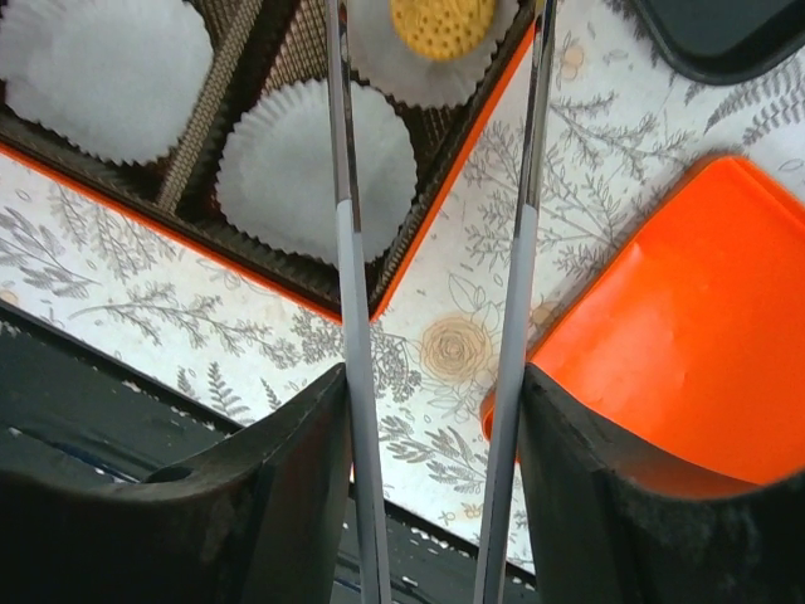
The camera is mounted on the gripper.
- the small orange cookie along-axis offset from the fingertips (meters): 0.174
